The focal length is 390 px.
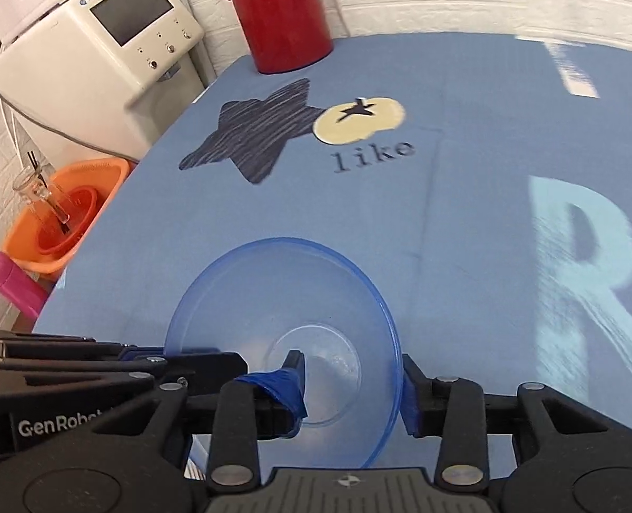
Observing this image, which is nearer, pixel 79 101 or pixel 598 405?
pixel 598 405

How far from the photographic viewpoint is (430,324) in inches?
10.33

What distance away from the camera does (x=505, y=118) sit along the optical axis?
38.0cm

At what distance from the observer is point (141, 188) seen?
0.484 metres

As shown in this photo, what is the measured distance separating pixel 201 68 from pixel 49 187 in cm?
40.6

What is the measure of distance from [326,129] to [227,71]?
0.350 metres

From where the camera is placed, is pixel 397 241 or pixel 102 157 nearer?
pixel 397 241

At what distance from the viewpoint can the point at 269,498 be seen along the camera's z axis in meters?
0.051

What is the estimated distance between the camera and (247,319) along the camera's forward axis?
0.499 feet

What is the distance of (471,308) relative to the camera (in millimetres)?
261

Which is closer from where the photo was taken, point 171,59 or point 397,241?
point 397,241

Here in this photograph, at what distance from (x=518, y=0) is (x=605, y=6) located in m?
0.152

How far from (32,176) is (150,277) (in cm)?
51.0

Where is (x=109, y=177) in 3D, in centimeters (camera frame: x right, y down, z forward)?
(-44.4, -17.0, 74.8)

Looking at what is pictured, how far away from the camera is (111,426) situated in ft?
0.236

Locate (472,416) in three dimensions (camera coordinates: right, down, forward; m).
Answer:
(0.033, 0.034, 0.074)

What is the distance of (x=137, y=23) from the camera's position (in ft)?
1.798
